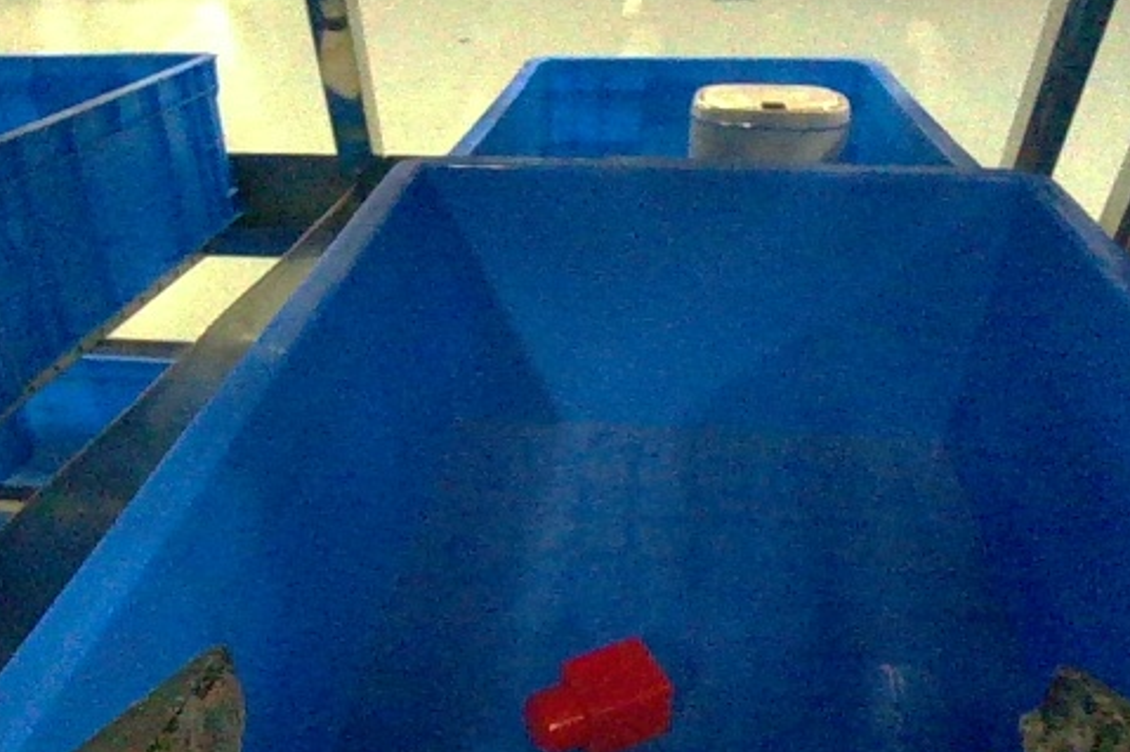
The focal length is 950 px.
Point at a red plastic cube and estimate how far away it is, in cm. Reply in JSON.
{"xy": [602, 698], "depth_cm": 39.4}
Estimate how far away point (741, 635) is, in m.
0.46
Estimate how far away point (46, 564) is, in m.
0.49
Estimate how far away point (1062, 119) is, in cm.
84.6
